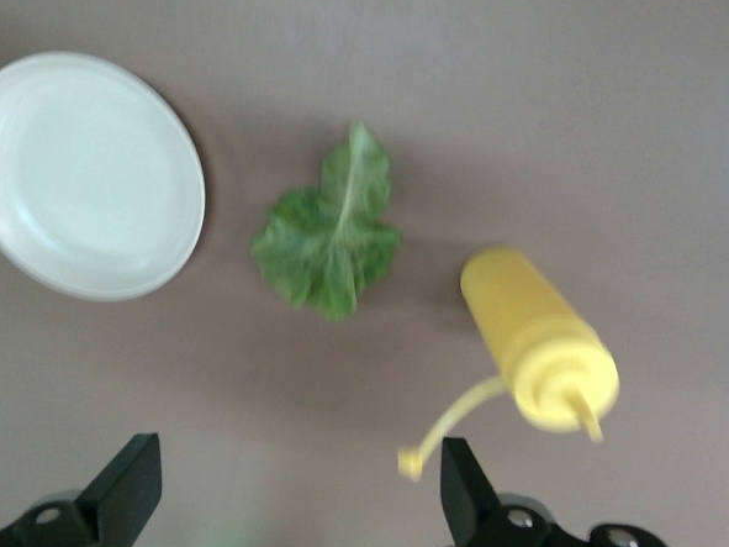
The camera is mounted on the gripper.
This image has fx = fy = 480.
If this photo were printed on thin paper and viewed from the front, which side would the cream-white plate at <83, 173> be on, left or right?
left
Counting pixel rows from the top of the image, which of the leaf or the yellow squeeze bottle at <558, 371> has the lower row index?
the leaf
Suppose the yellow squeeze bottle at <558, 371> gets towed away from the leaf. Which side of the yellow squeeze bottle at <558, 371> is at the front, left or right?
right
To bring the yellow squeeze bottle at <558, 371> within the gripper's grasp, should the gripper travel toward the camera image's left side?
no
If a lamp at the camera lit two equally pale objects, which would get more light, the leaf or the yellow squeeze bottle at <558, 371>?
the yellow squeeze bottle
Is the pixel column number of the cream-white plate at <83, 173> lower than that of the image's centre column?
yes
